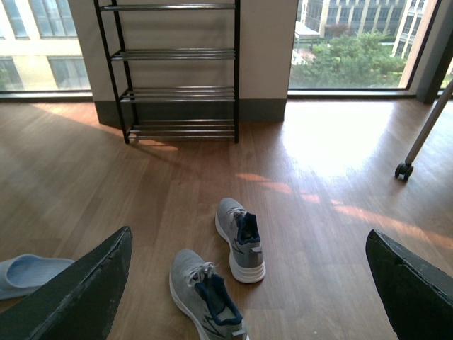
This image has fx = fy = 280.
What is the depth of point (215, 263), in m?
0.71
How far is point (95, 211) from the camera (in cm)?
85.5
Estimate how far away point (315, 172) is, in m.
1.04
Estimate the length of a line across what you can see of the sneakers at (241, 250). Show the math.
Physical size ≈ 23.0 cm
Endpoints: (231, 198), (248, 283)
Apparent size = √((248 - 231)² + (283 - 198)²) = 87 px
